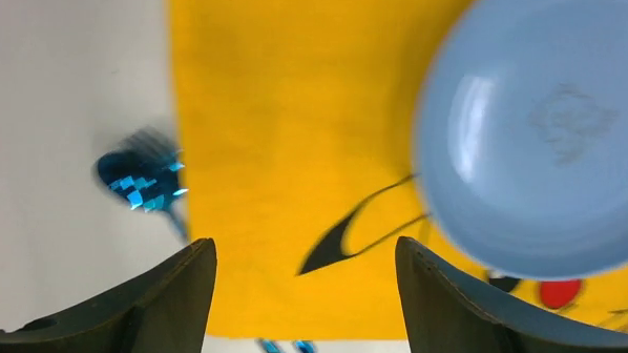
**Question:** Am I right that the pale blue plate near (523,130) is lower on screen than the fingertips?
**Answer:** No.

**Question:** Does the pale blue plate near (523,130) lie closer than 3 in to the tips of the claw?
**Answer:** No.

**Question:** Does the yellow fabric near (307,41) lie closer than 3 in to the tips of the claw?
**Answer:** No.

